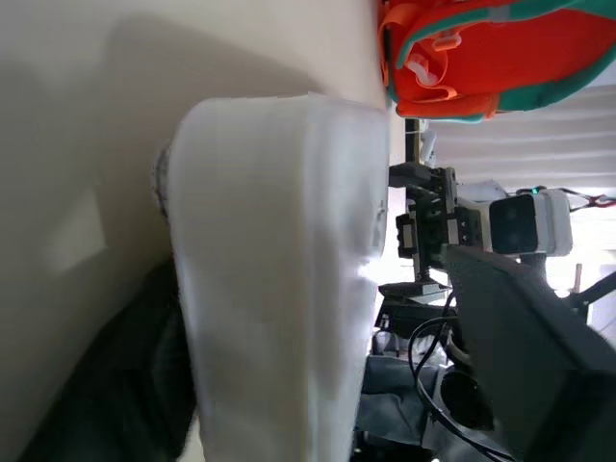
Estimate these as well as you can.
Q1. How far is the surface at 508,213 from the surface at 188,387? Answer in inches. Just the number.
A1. 10.8

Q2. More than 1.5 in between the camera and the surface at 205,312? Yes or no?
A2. Yes.

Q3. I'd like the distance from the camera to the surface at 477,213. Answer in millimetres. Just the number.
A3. 291

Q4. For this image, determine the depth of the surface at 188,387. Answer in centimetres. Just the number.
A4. 6.9

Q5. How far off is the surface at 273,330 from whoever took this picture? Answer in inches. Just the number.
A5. 2.4

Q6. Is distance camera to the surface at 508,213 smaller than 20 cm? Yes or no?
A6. No.

